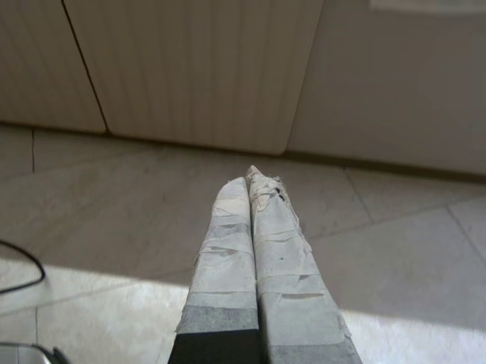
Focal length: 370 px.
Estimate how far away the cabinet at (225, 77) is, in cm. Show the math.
Actual size ~ 41.9 cm
Endpoints: (91, 77), (303, 77)
Apparent size = 303 - 91 = 212 px
Depth = focal length * actual size / apparent size = 370 * 41.9 / 212 = 73.1 cm
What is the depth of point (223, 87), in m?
0.719
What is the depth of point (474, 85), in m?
0.659
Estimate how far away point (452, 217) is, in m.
0.860
